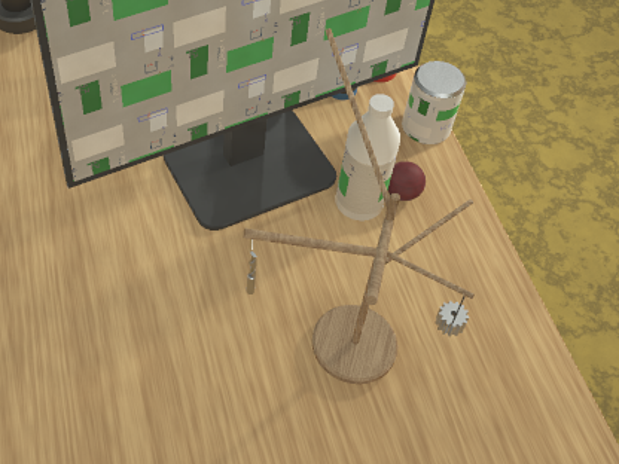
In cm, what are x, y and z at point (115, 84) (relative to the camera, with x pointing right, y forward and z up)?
(-22.9, 102.1, 17.5)

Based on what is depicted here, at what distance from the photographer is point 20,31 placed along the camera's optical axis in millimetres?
1414

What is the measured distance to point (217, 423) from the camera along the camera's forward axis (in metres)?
1.077

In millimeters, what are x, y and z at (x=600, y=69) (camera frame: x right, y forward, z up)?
(748, 2376, 426)

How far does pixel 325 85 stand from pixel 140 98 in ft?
0.947

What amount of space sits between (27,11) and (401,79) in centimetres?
62.6

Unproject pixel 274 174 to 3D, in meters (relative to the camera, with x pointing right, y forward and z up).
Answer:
(-0.051, 1.288, 0.084)

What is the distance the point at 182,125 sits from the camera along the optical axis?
3.753ft

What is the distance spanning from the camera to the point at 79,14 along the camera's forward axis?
911 mm

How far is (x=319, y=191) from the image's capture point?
4.217 feet

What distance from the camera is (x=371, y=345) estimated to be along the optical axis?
1142mm

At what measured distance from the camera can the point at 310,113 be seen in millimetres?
1377

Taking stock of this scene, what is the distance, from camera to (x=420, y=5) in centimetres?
120.2

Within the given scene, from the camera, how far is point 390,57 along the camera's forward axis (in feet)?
4.137
